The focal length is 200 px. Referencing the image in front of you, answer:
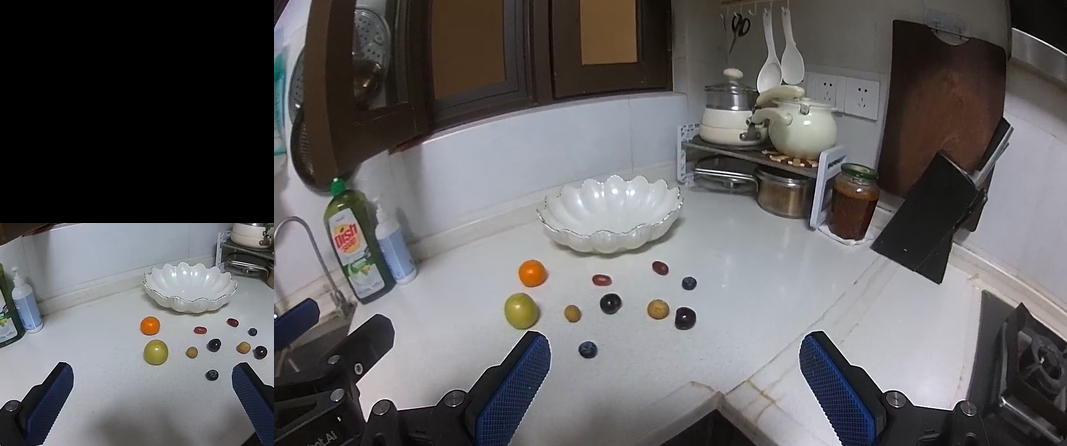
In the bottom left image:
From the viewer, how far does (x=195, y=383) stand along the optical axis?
1.138 feet

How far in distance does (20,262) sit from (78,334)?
10.75 inches

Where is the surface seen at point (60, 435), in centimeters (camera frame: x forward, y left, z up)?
(27.8, 12.5, -16.7)

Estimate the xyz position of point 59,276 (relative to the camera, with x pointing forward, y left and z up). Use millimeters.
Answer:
(559, 240, 170)

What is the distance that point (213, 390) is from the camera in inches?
12.97

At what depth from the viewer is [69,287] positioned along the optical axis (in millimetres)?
593

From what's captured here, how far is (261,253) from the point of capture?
57.0 cm

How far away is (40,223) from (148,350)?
1.253 ft

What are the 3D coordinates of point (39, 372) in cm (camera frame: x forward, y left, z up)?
(39.4, 21.2, -8.8)

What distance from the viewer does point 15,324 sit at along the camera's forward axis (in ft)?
1.543

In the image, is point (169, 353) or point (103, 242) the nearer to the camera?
point (169, 353)

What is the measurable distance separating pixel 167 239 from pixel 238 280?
12.79 inches

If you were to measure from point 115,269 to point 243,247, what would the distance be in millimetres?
486

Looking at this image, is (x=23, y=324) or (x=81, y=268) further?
(x=81, y=268)

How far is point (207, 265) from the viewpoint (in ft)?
2.616

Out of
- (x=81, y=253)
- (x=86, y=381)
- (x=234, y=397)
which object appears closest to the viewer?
(x=234, y=397)

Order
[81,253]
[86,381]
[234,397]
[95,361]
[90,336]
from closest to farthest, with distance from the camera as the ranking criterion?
1. [234,397]
2. [86,381]
3. [95,361]
4. [90,336]
5. [81,253]

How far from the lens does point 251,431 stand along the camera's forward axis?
250 millimetres

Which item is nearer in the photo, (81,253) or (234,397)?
(234,397)

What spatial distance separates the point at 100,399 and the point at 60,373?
25.4 cm

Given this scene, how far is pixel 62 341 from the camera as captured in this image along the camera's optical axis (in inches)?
18.78

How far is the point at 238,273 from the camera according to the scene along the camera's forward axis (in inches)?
29.48

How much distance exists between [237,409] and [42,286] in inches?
23.17
